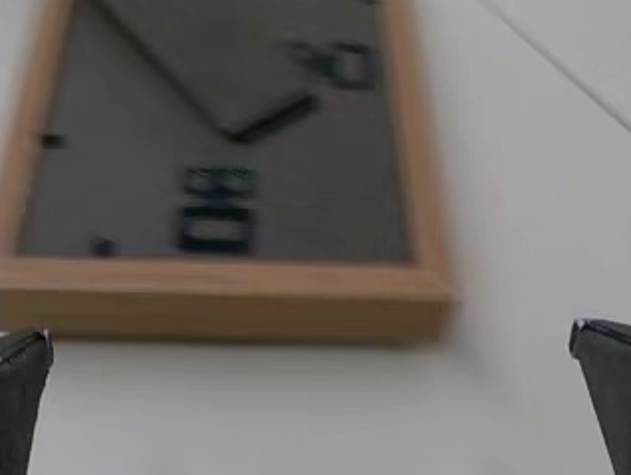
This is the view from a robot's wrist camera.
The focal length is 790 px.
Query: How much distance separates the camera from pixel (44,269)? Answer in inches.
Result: Somewhere near 6.9 inches.
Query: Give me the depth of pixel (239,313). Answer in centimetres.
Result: Roughly 18.0 centimetres.
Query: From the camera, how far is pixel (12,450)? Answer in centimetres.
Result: About 8.4 centimetres from the camera.
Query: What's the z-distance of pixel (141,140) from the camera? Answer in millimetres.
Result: About 206 millimetres from the camera.
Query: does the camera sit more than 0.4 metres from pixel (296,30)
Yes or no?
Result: No.
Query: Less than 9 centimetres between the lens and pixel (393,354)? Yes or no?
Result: No.
